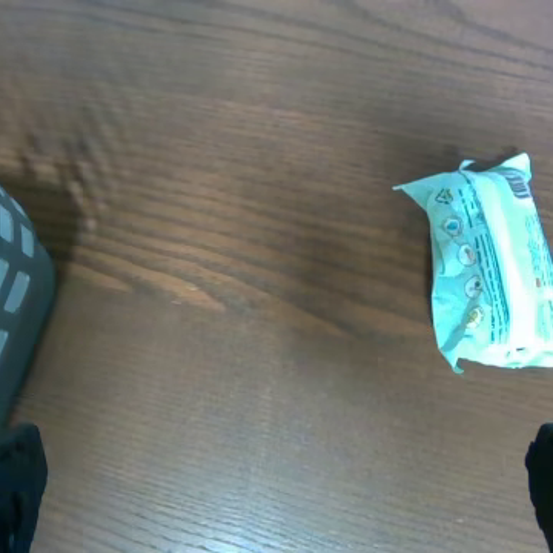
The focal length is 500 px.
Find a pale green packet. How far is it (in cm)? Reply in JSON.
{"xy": [503, 324], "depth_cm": 24.7}
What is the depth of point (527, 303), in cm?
25.1
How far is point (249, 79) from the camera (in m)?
0.345
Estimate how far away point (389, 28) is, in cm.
34.6
